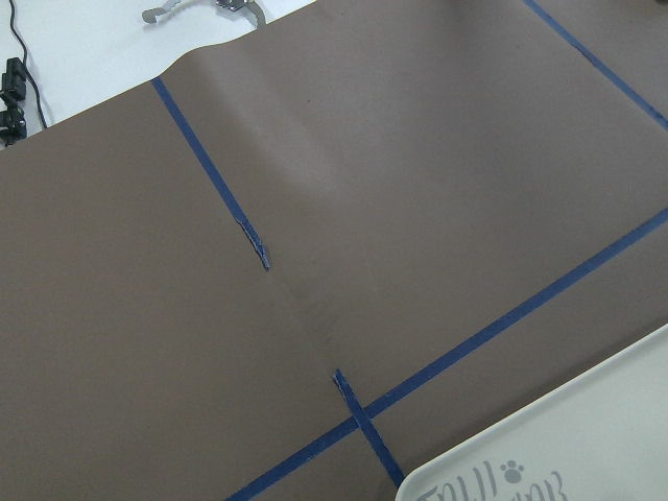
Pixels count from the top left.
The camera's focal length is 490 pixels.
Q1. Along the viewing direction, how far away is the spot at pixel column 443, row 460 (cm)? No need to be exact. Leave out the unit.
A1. 36

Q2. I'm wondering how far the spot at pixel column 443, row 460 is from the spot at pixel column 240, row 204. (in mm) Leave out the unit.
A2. 277

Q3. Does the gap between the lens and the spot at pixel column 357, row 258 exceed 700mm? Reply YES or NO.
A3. NO.

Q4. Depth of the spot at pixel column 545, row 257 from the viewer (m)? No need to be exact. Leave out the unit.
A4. 0.42

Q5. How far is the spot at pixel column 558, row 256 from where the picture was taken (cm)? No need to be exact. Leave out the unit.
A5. 42

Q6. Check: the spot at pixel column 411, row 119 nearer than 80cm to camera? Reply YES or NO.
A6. YES.

